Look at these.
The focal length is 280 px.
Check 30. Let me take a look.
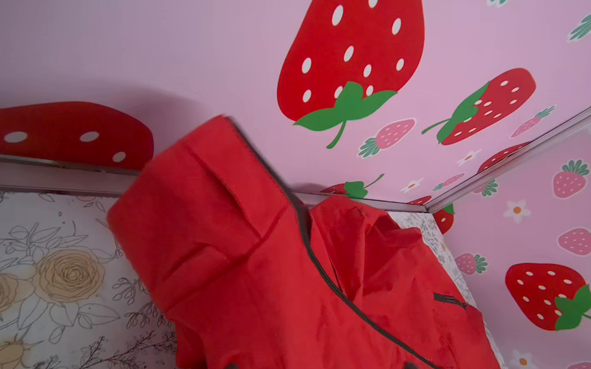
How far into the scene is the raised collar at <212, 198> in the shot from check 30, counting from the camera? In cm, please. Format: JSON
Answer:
{"result_cm": 19.3}
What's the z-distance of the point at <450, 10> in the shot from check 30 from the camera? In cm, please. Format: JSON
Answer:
{"result_cm": 26.7}
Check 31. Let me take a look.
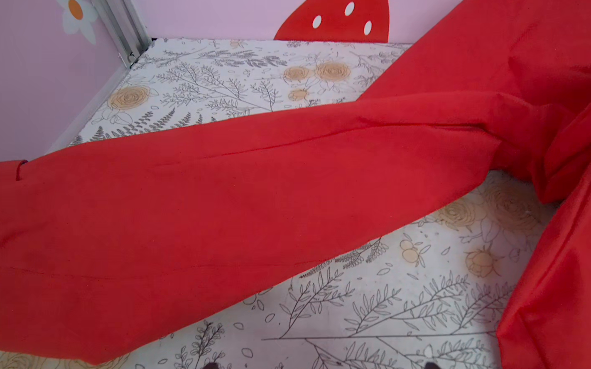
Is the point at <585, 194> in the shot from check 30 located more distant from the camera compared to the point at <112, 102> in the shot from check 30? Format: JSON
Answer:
{"result": true}
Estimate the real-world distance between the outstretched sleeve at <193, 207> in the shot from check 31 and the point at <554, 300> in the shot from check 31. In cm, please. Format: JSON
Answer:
{"result_cm": 22.4}
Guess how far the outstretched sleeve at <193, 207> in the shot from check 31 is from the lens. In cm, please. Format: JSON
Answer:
{"result_cm": 20.8}
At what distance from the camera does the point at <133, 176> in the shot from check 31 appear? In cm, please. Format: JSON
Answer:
{"result_cm": 23.3}
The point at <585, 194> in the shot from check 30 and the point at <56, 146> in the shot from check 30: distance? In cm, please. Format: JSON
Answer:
{"result_cm": 98.3}
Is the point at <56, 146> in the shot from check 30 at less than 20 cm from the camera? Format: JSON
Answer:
{"result": false}
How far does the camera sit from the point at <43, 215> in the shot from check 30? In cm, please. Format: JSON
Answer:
{"result_cm": 24.1}
